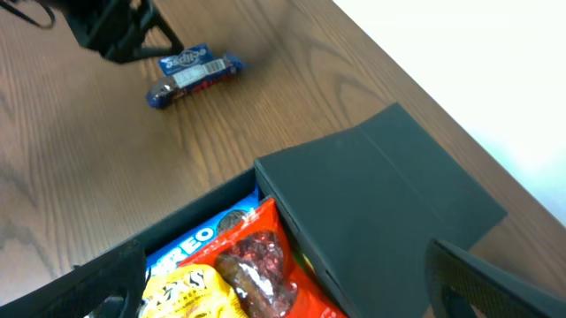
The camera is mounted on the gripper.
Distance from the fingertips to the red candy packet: 18.3 cm.
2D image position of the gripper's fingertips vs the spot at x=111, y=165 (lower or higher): Lower.
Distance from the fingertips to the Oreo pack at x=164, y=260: 22.7 cm.
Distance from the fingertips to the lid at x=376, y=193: 26.4 cm.
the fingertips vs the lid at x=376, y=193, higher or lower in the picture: Lower.
